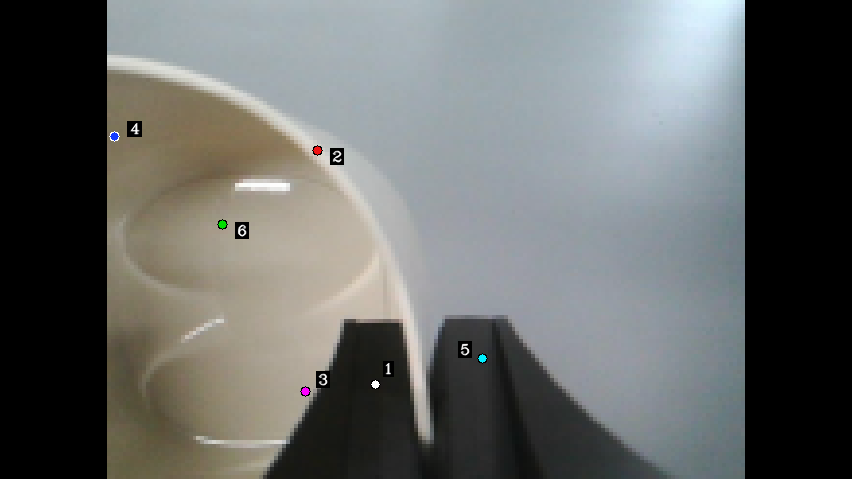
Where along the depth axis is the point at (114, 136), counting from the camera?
159 mm

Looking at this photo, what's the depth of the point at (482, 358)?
105 mm

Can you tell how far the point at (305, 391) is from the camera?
195 mm

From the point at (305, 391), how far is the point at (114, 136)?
94 mm

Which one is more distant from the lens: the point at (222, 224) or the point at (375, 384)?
the point at (222, 224)

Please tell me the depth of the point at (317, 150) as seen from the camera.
162 mm

